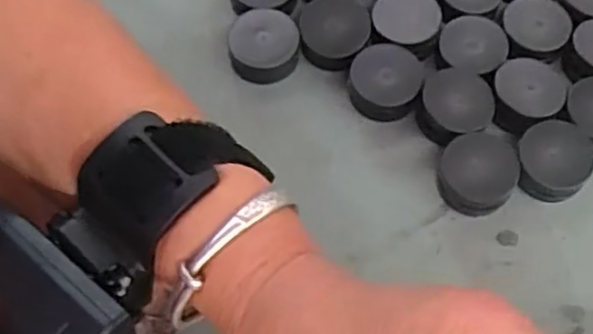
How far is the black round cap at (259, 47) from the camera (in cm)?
32.7
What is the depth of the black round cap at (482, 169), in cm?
30.5
